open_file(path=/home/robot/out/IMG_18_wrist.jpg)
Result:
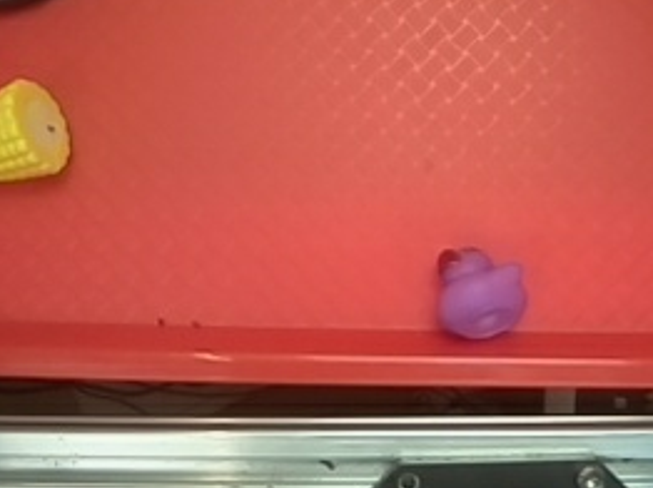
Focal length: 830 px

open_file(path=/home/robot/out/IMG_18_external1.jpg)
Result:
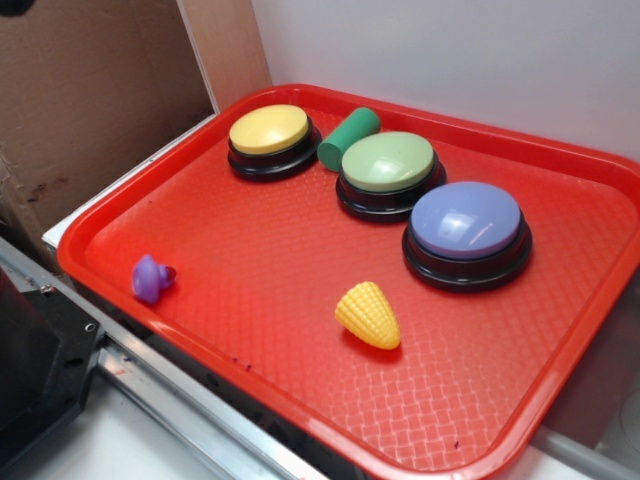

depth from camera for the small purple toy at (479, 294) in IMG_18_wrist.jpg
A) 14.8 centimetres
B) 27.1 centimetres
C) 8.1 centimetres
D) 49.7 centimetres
B
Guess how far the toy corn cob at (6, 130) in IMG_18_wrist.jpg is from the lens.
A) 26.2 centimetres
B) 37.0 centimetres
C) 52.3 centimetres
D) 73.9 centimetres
A
